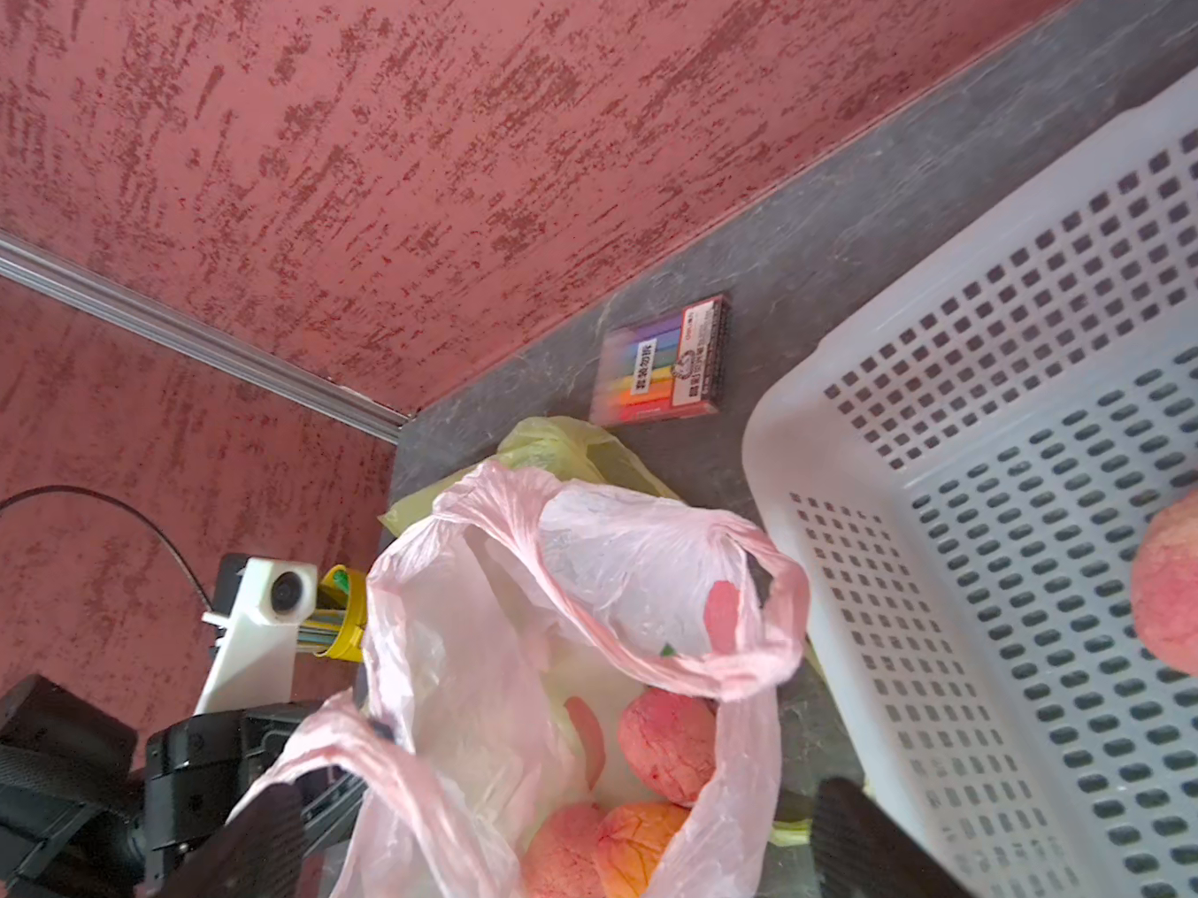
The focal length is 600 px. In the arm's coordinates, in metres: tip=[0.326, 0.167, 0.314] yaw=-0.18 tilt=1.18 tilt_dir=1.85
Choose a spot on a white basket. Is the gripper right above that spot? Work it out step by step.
White basket: pixel (1173, 824)
Spot straight below the gripper: (993, 835)
Offset right in the picture ≈ 0.047 m
Offset up in the picture ≈ 0.004 m
Picture right, in the arm's axes = (cos(yaw), sin(yaw)) = (cos(-0.18), sin(-0.18)) = (0.984, -0.179)
Picture up, in the arm's axes = (-sin(yaw), cos(yaw)) = (0.179, 0.984)
Move = offset right × picture right + offset up × picture up = 0.047 × (0.984, -0.179) + 0.004 × (0.179, 0.984) = (0.047, -0.004) m
Target = tip + move = (0.326, 0.167) + (0.047, -0.004) = (0.373, 0.163) m
Distance to move = √(0.047² + (-0.004)²) = 0.047 m
Lined up (within 0.02 m)? 0.047 ≥ 0.02, so no
